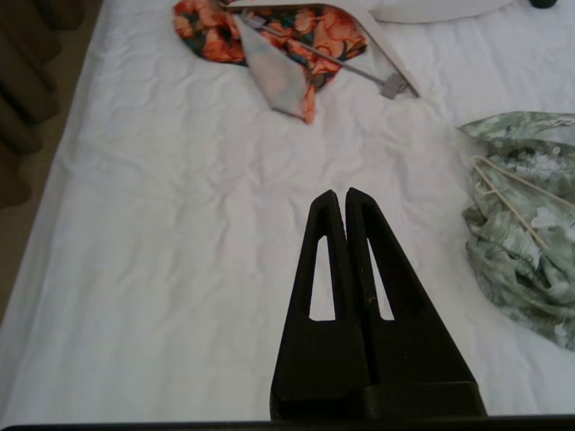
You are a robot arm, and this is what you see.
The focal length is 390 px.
1. How far is the shirt at (547, 276) from the surface at (553, 395)? Roughly is fine.
159 millimeters
2. Check whether the distance from the camera to the surface at (284, 281) is below 1000 millimeters. Yes or no?
Yes
3. Tell me how far into the scene the shirt at (547, 276) sits, measured from the camera. Roughly is fine.
518 millimeters
4. How far is the surface at (199, 169) from where the picture was taken? Roughly is fine.
673 millimeters
5. Need depth of the surface at (167, 291) from the camera. Roughly is fine.
567 millimeters
6. Depth of the surface at (180, 318) from the viewer? Roughly is fine.
549 millimeters
7. Camera distance of the surface at (553, 395)? Roughly is fine.
493 millimeters
8. What margin of depth does the surface at (535, 20) have over the surface at (66, 160)? Roughly is fine.
181 millimeters
